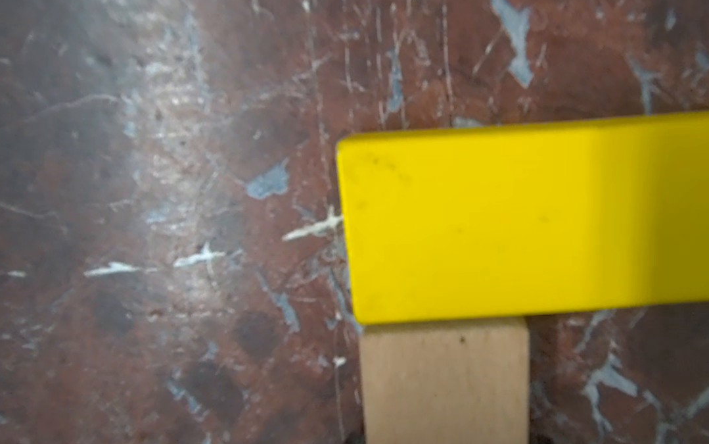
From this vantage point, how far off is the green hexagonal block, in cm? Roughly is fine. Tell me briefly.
I don't see any green hexagonal block in this image.
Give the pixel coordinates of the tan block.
(447, 383)
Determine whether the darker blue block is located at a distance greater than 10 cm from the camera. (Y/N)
I don't see the darker blue block anywhere in the frame.
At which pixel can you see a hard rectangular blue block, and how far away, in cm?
This photo doesn't show any hard rectangular blue block.
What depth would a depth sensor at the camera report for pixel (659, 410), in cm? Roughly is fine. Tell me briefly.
Somewhere near 9 cm.
